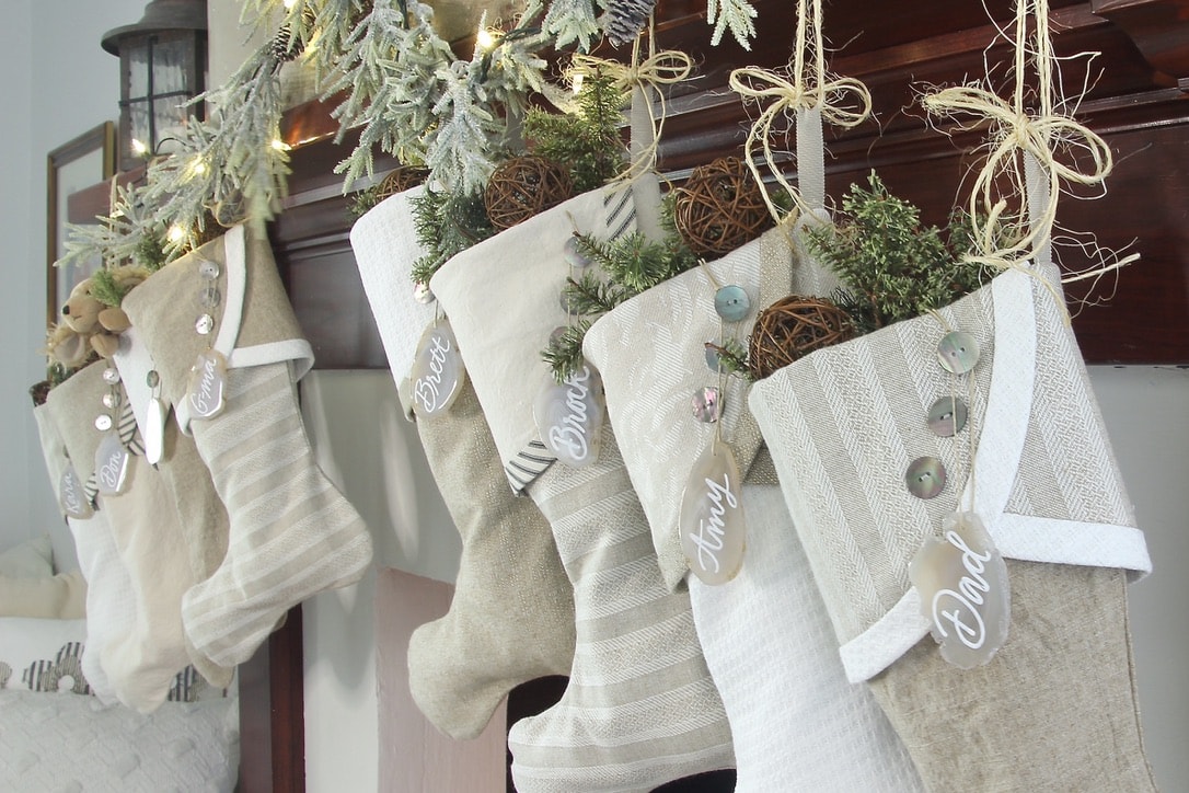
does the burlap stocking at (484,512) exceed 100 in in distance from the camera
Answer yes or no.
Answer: no
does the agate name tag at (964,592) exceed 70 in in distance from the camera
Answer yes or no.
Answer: no
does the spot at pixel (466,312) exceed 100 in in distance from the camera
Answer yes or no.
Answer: no
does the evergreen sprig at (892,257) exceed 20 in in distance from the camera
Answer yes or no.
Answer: yes
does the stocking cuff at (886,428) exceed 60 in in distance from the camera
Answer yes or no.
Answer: no
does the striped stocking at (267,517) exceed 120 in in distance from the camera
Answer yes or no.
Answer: no
